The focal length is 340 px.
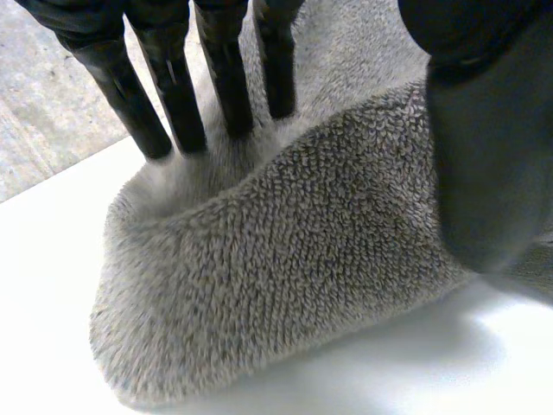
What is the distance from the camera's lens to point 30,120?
1.901ft

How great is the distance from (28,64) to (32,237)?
0.35 m

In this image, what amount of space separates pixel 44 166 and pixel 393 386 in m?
0.67

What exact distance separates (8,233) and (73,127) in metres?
0.27

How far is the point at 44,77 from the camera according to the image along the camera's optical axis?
1.913ft

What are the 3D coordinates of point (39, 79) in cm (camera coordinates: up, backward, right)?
(22.6, -57.9, -41.0)

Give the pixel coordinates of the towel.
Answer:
(285, 286)

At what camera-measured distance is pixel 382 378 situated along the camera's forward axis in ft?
0.48

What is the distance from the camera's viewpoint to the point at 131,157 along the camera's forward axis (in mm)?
551

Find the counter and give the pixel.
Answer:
(432, 364)

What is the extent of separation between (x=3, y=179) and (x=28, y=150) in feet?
0.21

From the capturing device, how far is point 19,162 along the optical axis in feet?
1.90

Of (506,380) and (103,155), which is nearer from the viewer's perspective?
(506,380)

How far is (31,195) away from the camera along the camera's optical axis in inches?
21.21

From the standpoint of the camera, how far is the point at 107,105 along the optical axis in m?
0.66

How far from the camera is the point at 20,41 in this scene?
21.83 inches

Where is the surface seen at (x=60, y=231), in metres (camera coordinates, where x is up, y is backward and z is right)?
(-0.025, -0.396, -0.254)
